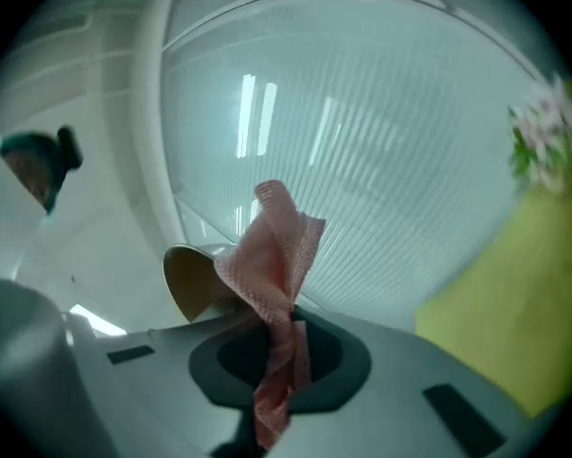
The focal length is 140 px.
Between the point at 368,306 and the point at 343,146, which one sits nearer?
the point at 343,146

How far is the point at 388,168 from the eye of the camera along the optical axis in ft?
0.96

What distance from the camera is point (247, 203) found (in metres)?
0.60

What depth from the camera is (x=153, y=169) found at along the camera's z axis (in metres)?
1.07

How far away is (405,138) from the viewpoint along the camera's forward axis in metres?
0.24

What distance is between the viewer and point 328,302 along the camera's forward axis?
24.75 inches

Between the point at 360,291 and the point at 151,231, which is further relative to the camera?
the point at 151,231

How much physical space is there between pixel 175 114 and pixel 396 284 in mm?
1352

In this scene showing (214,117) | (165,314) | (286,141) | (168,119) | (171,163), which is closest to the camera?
(286,141)

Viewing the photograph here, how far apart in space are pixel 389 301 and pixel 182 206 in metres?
1.45

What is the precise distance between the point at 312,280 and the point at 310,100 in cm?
63.9

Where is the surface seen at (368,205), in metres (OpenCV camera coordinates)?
(0.223, -0.064, 0.361)

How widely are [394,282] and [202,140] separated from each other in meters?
0.99

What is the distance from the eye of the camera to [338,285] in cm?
54.4

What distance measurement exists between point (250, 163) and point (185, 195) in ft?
2.42

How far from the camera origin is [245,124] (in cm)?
43.0

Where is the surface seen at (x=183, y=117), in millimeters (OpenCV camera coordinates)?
(-554, -609, 575)

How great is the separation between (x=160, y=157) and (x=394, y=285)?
5.336 feet

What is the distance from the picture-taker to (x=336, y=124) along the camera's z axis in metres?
0.31

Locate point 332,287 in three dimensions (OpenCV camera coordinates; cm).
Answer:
(19.4, 24.3, 56.8)

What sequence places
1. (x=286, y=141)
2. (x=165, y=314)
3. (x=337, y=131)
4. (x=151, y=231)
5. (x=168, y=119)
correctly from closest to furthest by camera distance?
(x=337, y=131) < (x=286, y=141) < (x=168, y=119) < (x=151, y=231) < (x=165, y=314)

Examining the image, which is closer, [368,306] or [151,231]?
[368,306]

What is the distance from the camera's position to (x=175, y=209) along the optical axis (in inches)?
43.72
